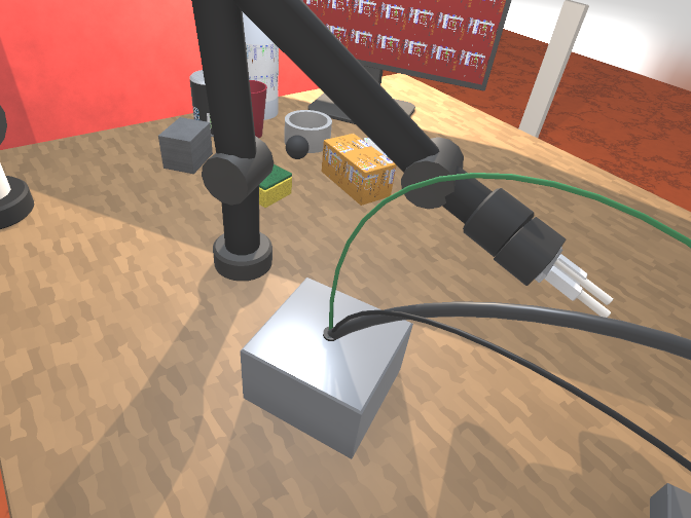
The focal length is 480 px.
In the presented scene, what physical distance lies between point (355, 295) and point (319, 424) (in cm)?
21.7

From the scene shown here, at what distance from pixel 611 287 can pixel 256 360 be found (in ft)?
1.758

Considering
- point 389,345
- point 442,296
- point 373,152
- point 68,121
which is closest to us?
point 389,345

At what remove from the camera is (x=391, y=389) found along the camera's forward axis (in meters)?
0.529

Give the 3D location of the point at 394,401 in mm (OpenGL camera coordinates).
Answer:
(53, -154, -517)

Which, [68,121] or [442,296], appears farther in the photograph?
[68,121]

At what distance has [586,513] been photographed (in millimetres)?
448

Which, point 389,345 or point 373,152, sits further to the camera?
point 373,152

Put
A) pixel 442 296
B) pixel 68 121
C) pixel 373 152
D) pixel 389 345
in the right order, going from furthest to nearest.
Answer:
pixel 68 121
pixel 373 152
pixel 442 296
pixel 389 345

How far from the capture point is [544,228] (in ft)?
1.784

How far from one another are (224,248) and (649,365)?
55.0cm

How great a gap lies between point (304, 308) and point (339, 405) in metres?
0.115

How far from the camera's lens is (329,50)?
46.5 centimetres

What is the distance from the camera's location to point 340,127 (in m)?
1.026

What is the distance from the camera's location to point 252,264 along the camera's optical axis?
2.020ft

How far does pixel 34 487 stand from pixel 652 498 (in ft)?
1.854

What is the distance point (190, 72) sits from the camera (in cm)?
123.3

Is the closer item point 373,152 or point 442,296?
point 442,296

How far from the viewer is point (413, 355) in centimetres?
56.9

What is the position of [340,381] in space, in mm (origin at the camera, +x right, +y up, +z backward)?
(-4, -111, -431)

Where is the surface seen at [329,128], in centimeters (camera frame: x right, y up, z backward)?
(-3.1, 25.3, -92.4)

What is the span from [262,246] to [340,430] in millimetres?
288

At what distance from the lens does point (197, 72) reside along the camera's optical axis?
35.57 inches
